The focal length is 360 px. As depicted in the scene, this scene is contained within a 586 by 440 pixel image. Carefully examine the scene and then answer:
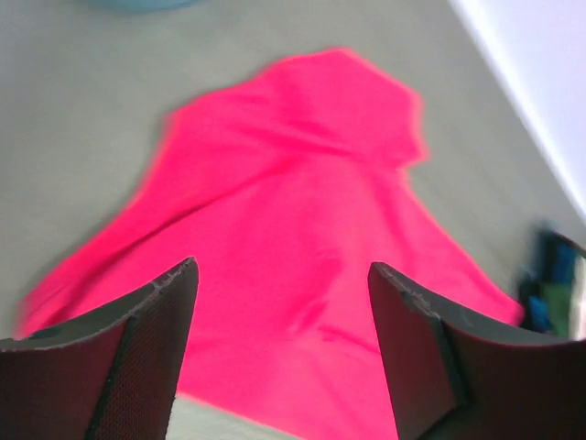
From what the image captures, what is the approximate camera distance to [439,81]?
506mm

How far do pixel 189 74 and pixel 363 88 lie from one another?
0.20m

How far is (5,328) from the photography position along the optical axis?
23.7 cm

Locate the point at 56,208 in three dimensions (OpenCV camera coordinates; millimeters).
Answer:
(-169, -10, 253)

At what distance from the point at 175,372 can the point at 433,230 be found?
1.467ft

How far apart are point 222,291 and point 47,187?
6.20 inches

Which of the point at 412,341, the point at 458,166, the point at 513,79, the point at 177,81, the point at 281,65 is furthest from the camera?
the point at 513,79

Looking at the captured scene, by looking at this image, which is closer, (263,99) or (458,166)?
(263,99)

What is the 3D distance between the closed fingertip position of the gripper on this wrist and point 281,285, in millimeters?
211

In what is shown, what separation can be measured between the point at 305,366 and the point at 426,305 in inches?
12.22

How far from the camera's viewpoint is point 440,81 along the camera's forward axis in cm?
50.7

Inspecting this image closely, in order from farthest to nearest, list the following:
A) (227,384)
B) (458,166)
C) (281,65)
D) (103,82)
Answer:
1. (458,166)
2. (281,65)
3. (227,384)
4. (103,82)

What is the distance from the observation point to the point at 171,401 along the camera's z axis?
0.11m

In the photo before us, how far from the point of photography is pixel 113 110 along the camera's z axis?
10.77 inches

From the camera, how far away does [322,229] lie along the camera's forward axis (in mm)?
384

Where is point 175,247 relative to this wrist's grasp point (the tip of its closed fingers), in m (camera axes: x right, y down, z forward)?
(-0.094, 0.002, 0.145)

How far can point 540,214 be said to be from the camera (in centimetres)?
68.9

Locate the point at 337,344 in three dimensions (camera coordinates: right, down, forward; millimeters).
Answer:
(48, 135, 398)

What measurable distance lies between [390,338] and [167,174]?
0.23 metres

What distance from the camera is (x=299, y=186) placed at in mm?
366

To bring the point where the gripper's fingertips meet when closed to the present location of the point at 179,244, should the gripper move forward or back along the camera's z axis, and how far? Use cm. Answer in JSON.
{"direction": "forward", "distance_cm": 14.6}

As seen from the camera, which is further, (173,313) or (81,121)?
(81,121)

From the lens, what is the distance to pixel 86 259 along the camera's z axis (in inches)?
10.30

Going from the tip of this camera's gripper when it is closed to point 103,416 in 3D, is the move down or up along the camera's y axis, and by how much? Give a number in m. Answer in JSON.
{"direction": "down", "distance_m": 0.021}

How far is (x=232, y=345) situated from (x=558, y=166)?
2.509 ft

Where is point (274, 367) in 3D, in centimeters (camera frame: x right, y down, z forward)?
(-1.9, 14.3, 35.3)

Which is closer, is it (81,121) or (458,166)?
(81,121)
